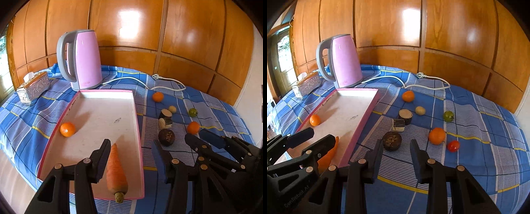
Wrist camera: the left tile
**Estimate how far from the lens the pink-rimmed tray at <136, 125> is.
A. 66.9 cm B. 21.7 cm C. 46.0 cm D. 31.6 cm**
B

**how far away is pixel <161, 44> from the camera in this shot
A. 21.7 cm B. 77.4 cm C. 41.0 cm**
C

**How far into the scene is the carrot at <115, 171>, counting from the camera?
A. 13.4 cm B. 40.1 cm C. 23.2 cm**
A

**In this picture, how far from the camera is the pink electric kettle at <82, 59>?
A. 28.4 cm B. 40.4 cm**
A

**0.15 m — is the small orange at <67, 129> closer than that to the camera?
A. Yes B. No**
B

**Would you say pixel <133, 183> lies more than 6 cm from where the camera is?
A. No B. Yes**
B

